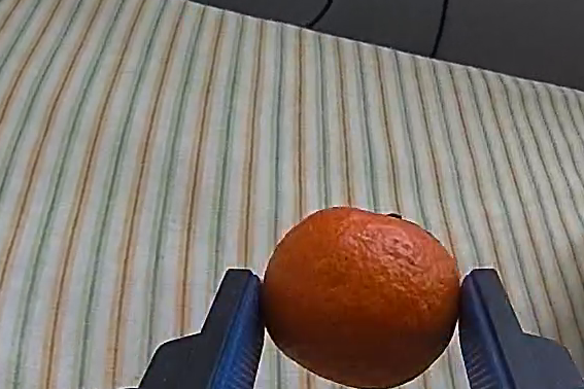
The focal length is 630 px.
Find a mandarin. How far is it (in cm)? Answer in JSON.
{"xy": [362, 296], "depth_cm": 10.7}
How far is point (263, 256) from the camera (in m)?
0.201
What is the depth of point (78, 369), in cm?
15.3
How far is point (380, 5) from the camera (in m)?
0.488
